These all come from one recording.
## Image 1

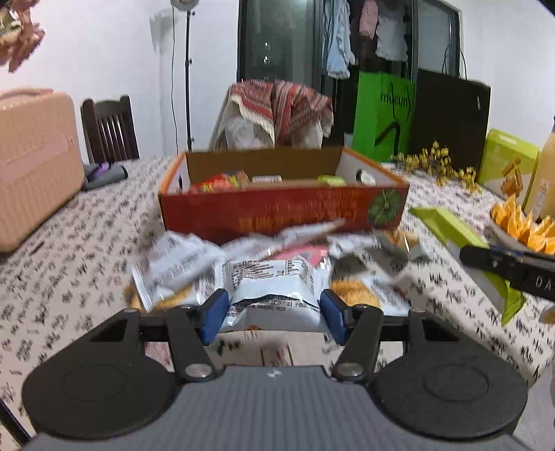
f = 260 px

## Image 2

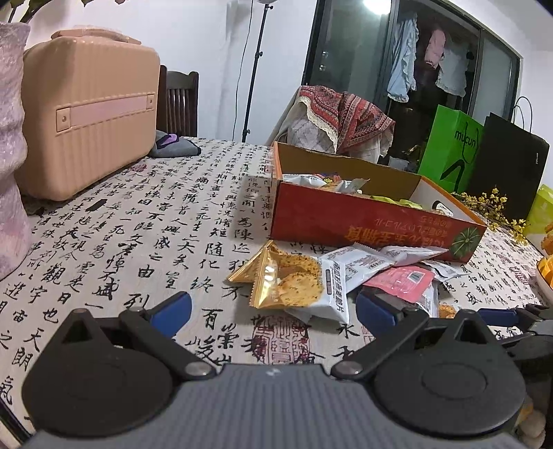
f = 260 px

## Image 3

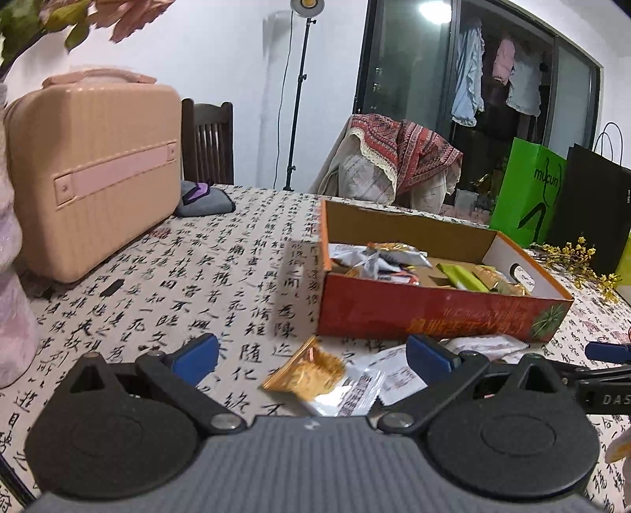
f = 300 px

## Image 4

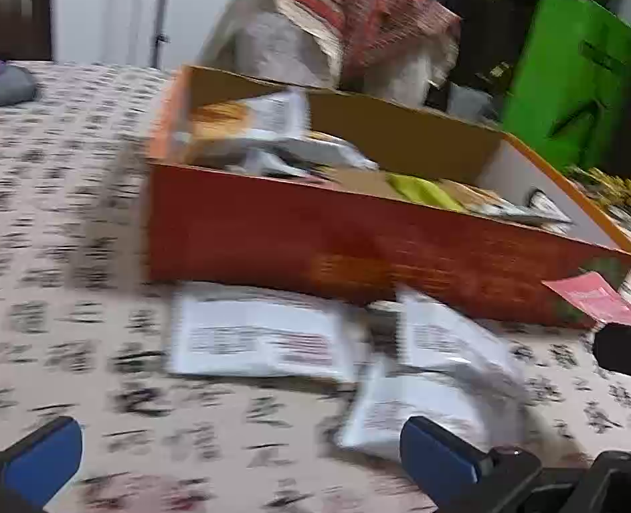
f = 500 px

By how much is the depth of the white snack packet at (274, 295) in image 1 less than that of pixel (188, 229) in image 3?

0.318 meters

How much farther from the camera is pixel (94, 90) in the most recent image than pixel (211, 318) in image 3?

0.244 meters

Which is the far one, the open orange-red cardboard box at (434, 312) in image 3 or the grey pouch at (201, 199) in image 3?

the grey pouch

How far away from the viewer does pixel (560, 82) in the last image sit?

approximately 0.617 meters

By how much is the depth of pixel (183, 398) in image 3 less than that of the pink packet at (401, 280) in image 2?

0.156 meters

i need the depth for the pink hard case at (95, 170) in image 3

approximately 0.262 meters

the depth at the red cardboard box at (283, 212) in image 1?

approximately 0.307 meters

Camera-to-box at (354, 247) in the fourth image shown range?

approximately 0.260 meters

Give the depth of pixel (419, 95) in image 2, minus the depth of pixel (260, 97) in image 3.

1.021 meters

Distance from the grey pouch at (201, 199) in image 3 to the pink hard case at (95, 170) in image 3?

approximately 0.293 meters

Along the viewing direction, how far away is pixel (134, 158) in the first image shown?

approximately 1.066 meters

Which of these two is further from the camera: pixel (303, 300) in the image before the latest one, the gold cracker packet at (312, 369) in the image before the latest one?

pixel (303, 300) in the image before the latest one

